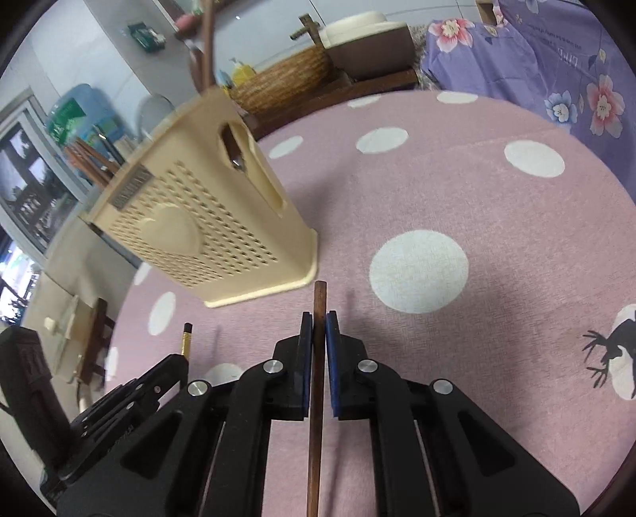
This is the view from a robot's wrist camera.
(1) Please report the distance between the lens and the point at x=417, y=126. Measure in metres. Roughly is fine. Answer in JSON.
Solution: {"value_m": 0.27}
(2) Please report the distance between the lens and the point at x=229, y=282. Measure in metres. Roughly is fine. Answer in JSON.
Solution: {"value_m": 0.20}
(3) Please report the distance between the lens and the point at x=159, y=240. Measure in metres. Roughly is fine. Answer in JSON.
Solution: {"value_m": 0.15}
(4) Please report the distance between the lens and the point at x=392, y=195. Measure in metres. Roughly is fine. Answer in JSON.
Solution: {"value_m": 0.22}
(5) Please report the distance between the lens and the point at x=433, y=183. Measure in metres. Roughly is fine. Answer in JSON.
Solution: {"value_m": 0.20}
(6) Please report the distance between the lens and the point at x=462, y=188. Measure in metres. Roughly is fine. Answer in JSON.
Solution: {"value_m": 0.18}
